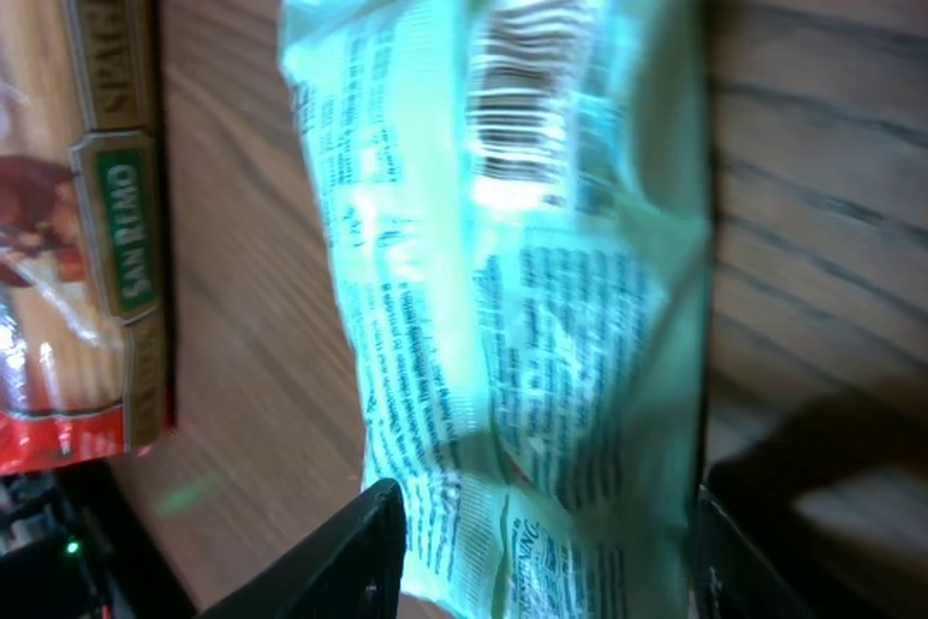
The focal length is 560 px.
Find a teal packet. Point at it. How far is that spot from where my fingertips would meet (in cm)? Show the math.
Where the fingertips would meet: pixel (543, 512), depth ≈ 9.5 cm
Teal packet: pixel (502, 126), depth ≈ 7.0 cm
Forward = object depth - fingertip depth = 7.0 - 9.5 = -2.5 cm
Right of the fingertips ≈ -0.5 cm
Down from the fingertips ≈ -5.8 cm
Straight-line distance = √(forward² + right² + down²) = √((-2.5)² + (-0.5)² + (-5.8)²) = 6.3 cm
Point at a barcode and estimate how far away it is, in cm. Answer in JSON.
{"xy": [528, 66], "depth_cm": 6.8}
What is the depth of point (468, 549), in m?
0.094
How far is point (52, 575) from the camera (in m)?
0.372
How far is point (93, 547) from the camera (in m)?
0.383
